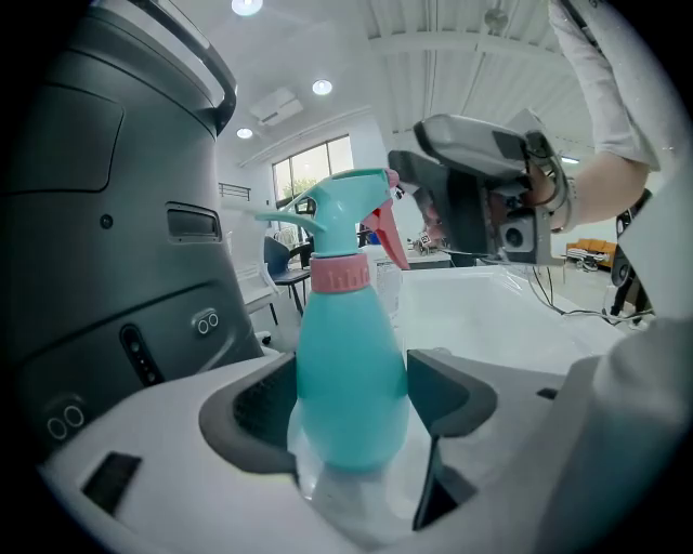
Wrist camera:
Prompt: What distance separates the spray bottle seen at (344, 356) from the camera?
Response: 85 millimeters.

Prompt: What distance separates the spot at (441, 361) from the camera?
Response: 77 millimeters.

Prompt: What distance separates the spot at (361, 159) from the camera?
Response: 4248 millimeters.

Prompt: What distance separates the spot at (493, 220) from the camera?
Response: 126 millimeters.

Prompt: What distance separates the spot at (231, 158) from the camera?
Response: 4050 millimeters.

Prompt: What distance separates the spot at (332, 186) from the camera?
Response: 89 millimeters.

